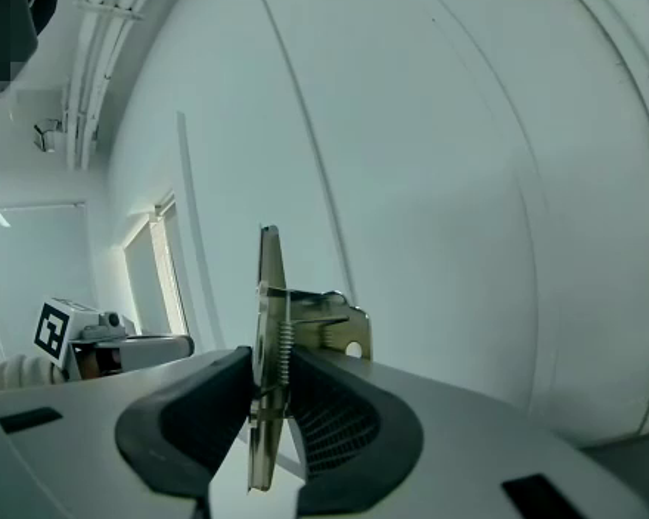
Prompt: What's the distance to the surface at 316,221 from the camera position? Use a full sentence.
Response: From the viewpoint of this photo, the surface at 316,221 is 42.1 centimeters away.

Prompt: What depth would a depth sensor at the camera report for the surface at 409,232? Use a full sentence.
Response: The distance between the lens and the surface at 409,232 is 34.1 centimeters.

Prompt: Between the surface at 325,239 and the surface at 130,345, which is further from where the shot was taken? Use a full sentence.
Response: For the surface at 130,345 versus the surface at 325,239, the deeper object is the surface at 325,239.

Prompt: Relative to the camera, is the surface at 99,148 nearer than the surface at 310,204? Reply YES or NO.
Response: NO.

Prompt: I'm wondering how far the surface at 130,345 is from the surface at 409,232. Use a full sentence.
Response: Taking depth into account, the surface at 409,232 and the surface at 130,345 are 41.2 centimeters apart.

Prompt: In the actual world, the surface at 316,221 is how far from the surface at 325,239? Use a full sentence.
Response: Measured in 3D, the distance from the surface at 316,221 to the surface at 325,239 is 3.8 centimeters.

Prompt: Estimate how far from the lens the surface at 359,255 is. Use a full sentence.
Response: The camera is separated from the surface at 359,255 by 39.0 centimeters.

